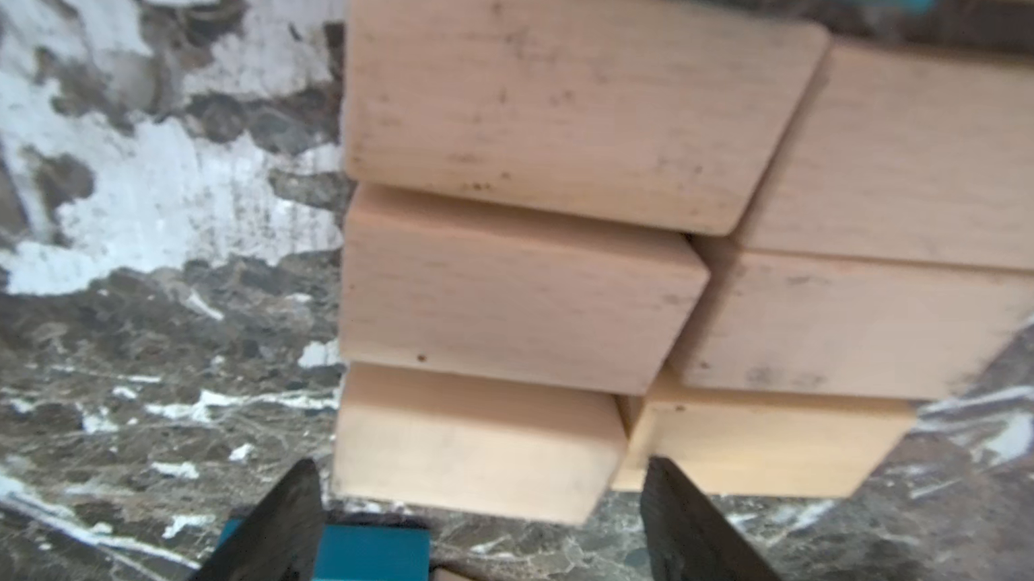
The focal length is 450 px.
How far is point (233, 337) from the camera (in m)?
0.099
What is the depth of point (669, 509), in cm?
8.4
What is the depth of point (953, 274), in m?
0.078
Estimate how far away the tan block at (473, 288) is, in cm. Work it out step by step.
True size ≈ 5.9 cm
Edges: (343, 268), (683, 322)
Size in pixels = sqrt((683 - 343)^2 + (322 - 268)^2) = 344 px
Depth = focal length * true size / size in pixels = 450 * 5.9 / 344 = 7.7 cm
